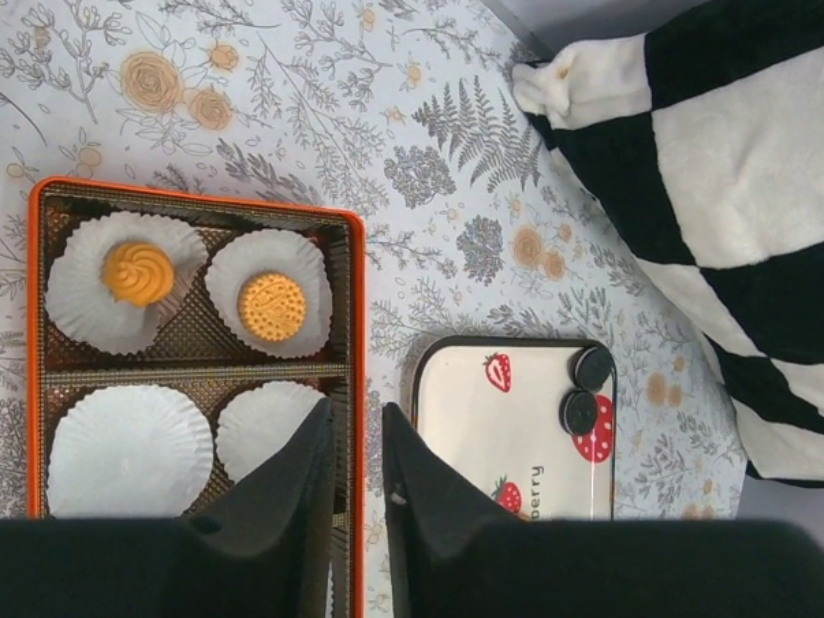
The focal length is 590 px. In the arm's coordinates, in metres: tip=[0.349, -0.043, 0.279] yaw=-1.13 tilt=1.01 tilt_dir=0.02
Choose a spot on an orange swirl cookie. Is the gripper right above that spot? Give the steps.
Orange swirl cookie: at (140, 271)
Where the gripper would land: (141, 369)
Offset right in the picture ≈ -0.003 m
Offset up in the picture ≈ 0.059 m
Picture right, in the arm's axes = (cos(yaw), sin(yaw)) = (cos(-1.13), sin(-1.13)) = (0.427, -0.904)
Picture up, in the arm's axes = (-sin(yaw), cos(yaw)) = (0.904, 0.427)
Move = offset right * picture right + offset up * picture up = -0.003 * (0.427, -0.904) + 0.059 * (0.904, 0.427) = (0.052, 0.028) m
New position = tip + move = (0.349, -0.043) + (0.052, 0.028) = (0.401, -0.015) m
Length of the move = sqrt(0.052^2 + 0.028^2) = 0.059 m
Lined up (within 0.02 m)? 0.059 >= 0.02, so no
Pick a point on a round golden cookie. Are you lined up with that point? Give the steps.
Round golden cookie: at (272, 304)
Where the gripper would land: (141, 369)
Offset right in the picture ≈ 0.088 m
Offset up in the picture ≈ 0.043 m
Picture right, in the arm's axes = (cos(yaw), sin(yaw)) = (cos(-1.13), sin(-1.13)) = (0.427, -0.904)
Picture up, in the arm's axes = (-sin(yaw), cos(yaw)) = (0.904, 0.427)
Move = offset right * picture right + offset up * picture up = 0.088 * (0.427, -0.904) + 0.043 * (0.904, 0.427) = (0.076, -0.061) m
New position = tip + move = (0.349, -0.043) + (0.076, -0.061) = (0.425, -0.104) m
Length of the move = sqrt(0.076^2 + (-0.061)^2) = 0.097 m
Lined up (within 0.02 m)? 0.097 >= 0.02, so no
